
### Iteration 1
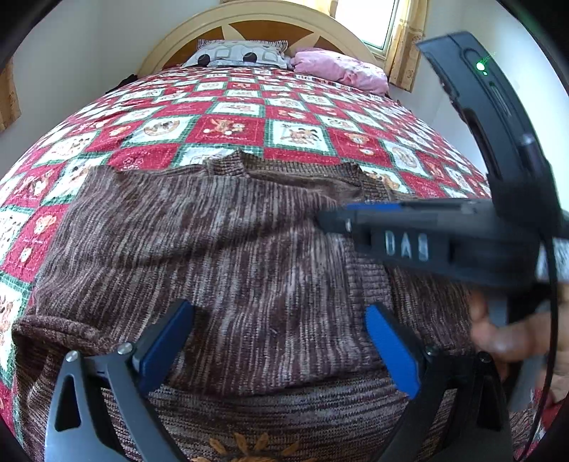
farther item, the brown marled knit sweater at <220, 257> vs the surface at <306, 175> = the surface at <306, 175>
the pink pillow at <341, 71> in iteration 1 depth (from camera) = 87.7 cm

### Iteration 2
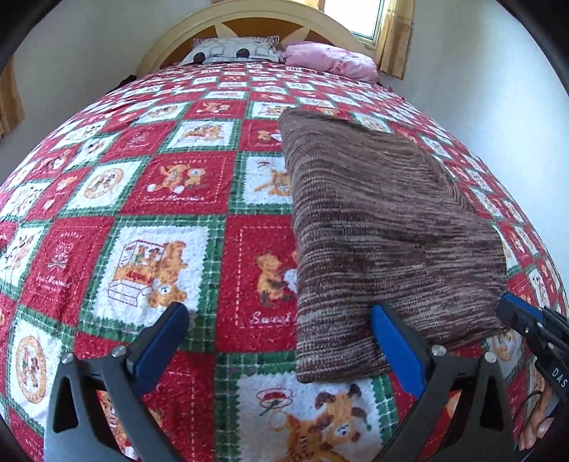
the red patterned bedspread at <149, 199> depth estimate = 15.8 cm
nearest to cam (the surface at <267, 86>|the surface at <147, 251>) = the surface at <147, 251>

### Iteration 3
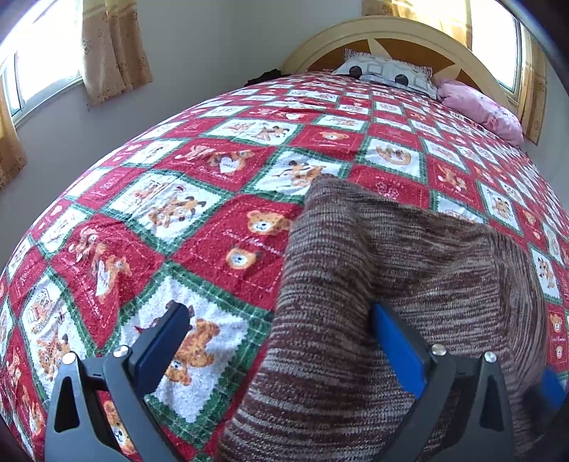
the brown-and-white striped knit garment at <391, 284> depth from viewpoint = 10.8 cm
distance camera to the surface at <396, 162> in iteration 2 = 17.8 cm
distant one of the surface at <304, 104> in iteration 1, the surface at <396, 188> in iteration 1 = the surface at <304, 104> in iteration 1
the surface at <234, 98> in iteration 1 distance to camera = 36.6 cm
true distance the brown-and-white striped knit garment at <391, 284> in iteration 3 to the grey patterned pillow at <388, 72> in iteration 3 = 130.5 cm
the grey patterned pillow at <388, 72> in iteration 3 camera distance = 80.9 cm
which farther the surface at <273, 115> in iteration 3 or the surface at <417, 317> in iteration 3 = the surface at <273, 115> in iteration 3
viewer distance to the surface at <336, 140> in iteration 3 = 27.0 cm
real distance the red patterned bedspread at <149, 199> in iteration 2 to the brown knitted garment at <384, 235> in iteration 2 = 17.9 cm
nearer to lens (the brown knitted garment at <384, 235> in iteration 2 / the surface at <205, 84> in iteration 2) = the brown knitted garment at <384, 235> in iteration 2
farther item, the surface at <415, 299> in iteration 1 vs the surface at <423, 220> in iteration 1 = the surface at <415, 299> in iteration 1
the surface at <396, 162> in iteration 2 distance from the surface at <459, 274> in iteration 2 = 11.9 cm
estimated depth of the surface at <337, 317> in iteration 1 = 10.9 cm
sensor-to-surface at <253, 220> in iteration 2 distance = 15.3 cm
